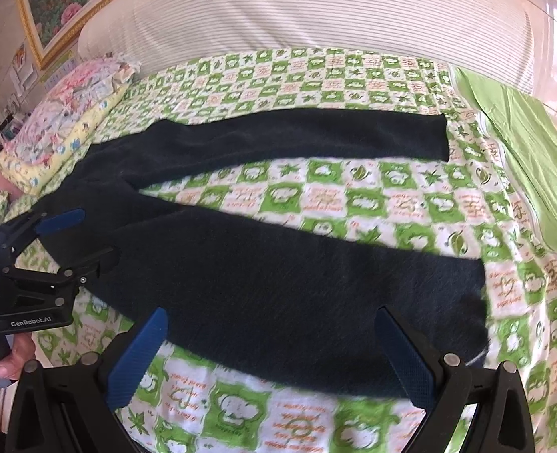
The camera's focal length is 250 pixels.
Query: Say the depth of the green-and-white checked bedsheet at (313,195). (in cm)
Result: About 25 centimetres from the camera.
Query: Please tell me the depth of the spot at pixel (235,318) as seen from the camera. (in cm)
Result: It's 17 centimetres away.
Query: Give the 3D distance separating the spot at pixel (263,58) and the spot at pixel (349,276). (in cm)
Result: Roughly 56 centimetres in a straight line.
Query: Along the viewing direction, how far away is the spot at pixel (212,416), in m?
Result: Looks like 0.13 metres.
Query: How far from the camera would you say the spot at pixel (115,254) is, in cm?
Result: About 17 centimetres from the camera.
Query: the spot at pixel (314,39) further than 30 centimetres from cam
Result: Yes.
